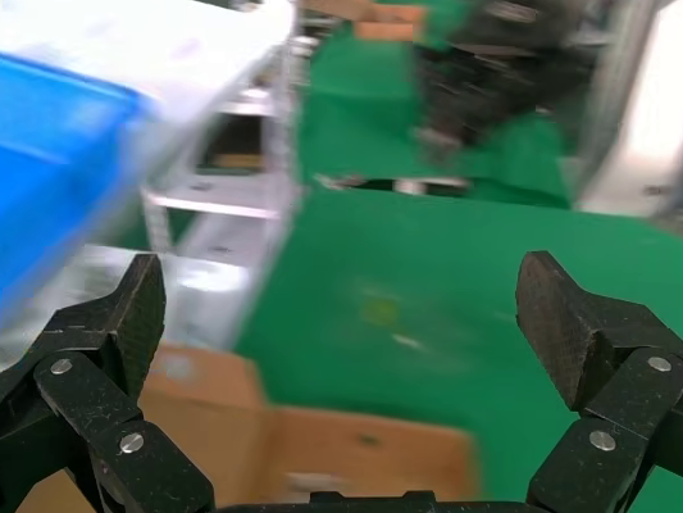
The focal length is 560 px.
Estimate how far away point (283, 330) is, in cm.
63.6
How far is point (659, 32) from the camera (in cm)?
153.3
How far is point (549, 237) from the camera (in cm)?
75.1
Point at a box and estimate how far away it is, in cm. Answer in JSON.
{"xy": [358, 455], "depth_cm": 50.1}
